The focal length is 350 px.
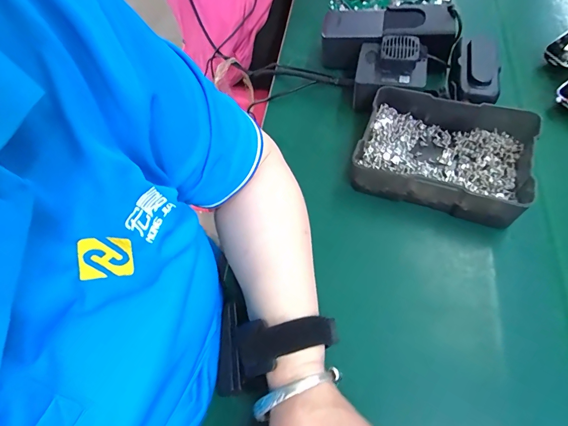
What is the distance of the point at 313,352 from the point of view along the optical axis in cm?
23.7

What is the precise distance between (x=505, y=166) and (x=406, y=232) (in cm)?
12.3

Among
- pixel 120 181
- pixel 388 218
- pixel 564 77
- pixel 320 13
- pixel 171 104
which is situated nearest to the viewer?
pixel 120 181

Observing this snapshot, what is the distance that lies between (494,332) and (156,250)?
281 mm

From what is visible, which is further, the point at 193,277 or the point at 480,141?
the point at 480,141

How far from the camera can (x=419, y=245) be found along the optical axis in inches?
13.31

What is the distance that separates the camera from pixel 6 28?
14.9cm

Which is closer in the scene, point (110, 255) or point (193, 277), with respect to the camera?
point (110, 255)

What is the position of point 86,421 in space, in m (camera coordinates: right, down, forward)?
(-0.104, 0.110, 0.183)

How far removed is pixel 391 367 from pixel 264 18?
0.670 meters

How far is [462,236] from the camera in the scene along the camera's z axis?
0.337 meters

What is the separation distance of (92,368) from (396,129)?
1.161 ft

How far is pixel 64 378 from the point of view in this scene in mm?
177

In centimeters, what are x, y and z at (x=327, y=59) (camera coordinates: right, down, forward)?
(5.8, -20.6, 46.6)

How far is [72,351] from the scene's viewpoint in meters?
0.181

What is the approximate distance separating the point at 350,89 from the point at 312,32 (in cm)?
13.9

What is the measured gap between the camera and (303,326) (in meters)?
0.243

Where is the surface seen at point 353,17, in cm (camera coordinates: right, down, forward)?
(8.8, -24.9, 44.3)

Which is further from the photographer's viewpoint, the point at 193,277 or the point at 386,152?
the point at 386,152

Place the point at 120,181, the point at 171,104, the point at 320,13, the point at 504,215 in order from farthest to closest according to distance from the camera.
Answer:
the point at 320,13, the point at 504,215, the point at 171,104, the point at 120,181

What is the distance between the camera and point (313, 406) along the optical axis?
8.17 inches

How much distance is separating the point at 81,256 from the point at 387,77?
35.1 cm

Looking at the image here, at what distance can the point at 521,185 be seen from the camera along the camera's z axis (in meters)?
0.333
